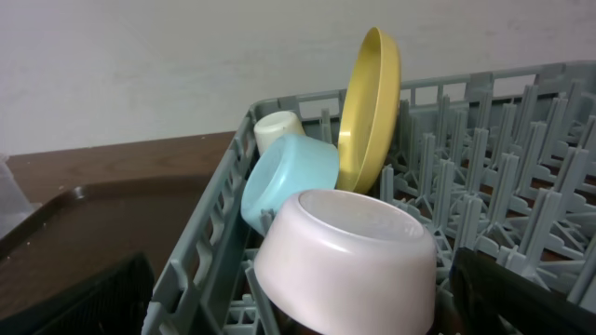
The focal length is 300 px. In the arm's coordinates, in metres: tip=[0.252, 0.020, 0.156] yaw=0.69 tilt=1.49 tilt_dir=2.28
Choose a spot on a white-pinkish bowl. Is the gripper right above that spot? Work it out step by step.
White-pinkish bowl: pixel (346, 261)
Spot straight below the gripper: below the picture
Offset right in the picture: about 0.019 m
Offset up in the picture: about 0.043 m
Picture right, in the arm's axes = (cos(yaw), sin(yaw)) = (cos(0.69), sin(0.69)) = (0.771, 0.637)
Picture up, in the arm's axes = (-sin(yaw), cos(yaw)) = (-0.637, 0.771)
Move = offset right * picture right + offset up * picture up = 0.019 * (0.771, 0.637) + 0.043 * (-0.637, 0.771) = (-0.013, 0.045) m
Goal = tip + move = (0.252, 0.020) + (-0.013, 0.045) = (0.239, 0.065) m
Distance to move = sqrt((-0.013)^2 + 0.045^2) = 0.047 m
Lined up (within 0.02 m)? 0.047 >= 0.02, so no
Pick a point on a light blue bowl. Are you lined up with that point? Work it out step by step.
Light blue bowl: pixel (296, 167)
Spot straight below the gripper: below the picture
Offset right in the picture: about -0.010 m
Offset up in the picture: about 0.160 m
Picture right, in the arm's axes = (cos(yaw), sin(yaw)) = (cos(0.69), sin(0.69)) = (0.771, 0.637)
Picture up, in the arm's axes = (-sin(yaw), cos(yaw)) = (-0.637, 0.771)
Move = offset right * picture right + offset up * picture up = -0.010 * (0.771, 0.637) + 0.160 * (-0.637, 0.771) = (-0.110, 0.117) m
Goal = tip + move = (0.252, 0.020) + (-0.110, 0.117) = (0.142, 0.137) m
Distance to move = sqrt((-0.110)^2 + 0.117^2) = 0.161 m
Lined up (within 0.02 m)? 0.161 >= 0.02, so no
